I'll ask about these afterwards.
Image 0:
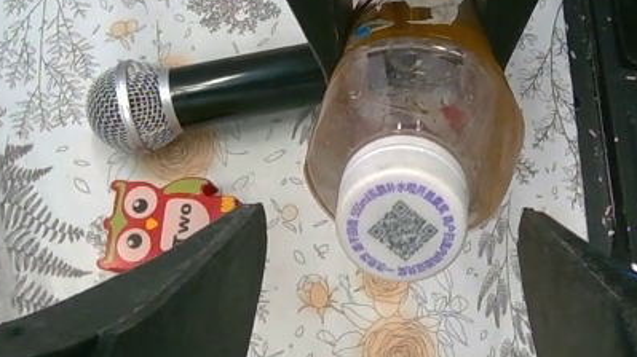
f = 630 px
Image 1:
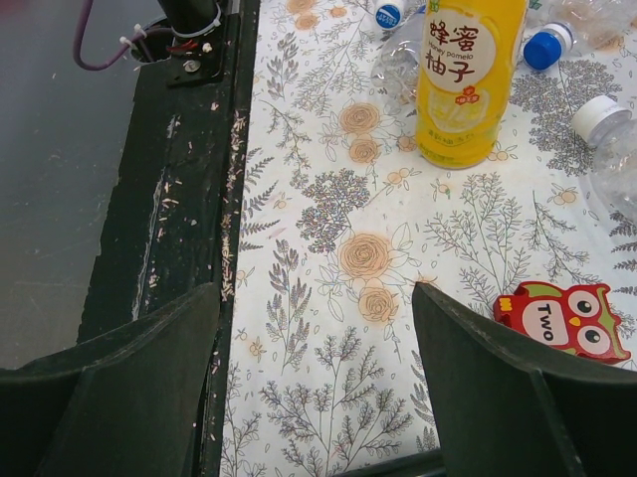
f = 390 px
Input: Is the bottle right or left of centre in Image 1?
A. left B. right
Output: B. right
